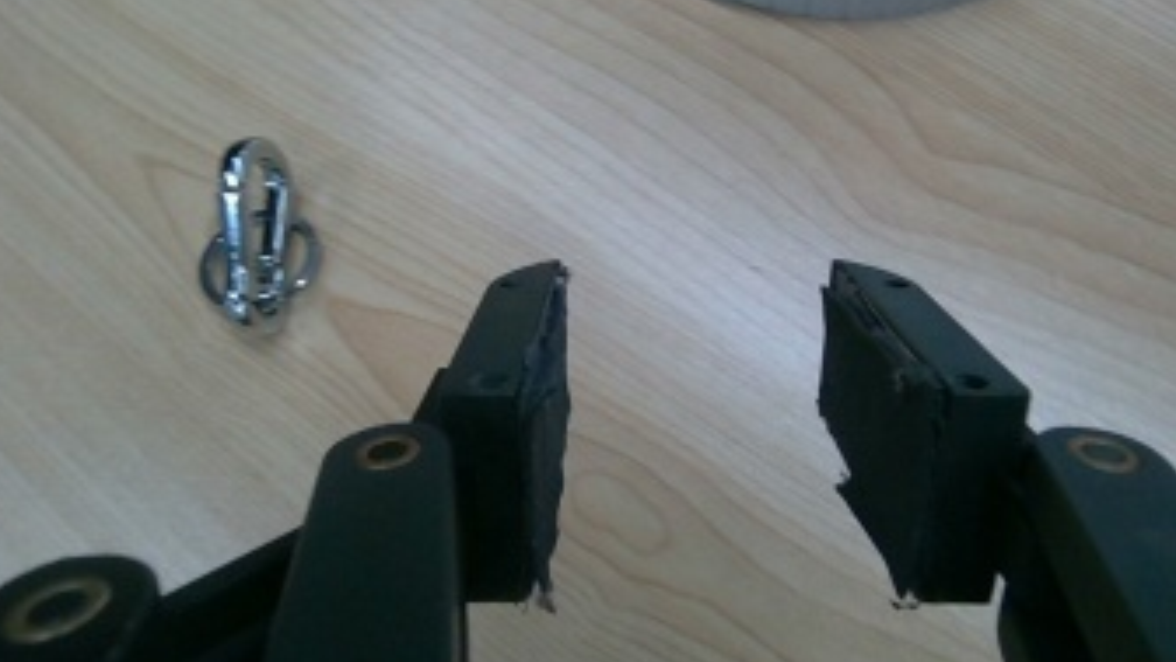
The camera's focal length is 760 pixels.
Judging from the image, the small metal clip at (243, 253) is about 4.5 centimeters long.
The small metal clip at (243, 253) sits 18.4 centimeters from the camera.
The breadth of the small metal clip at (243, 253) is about 2.4 centimeters.
